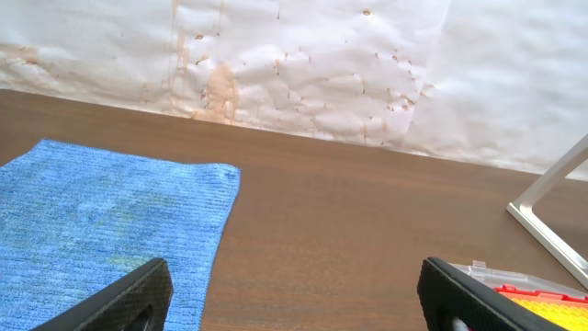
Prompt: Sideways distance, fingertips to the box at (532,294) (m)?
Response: right by 0.205

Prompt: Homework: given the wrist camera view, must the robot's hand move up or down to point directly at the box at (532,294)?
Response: down

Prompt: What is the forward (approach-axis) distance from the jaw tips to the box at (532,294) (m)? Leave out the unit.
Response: 0.122

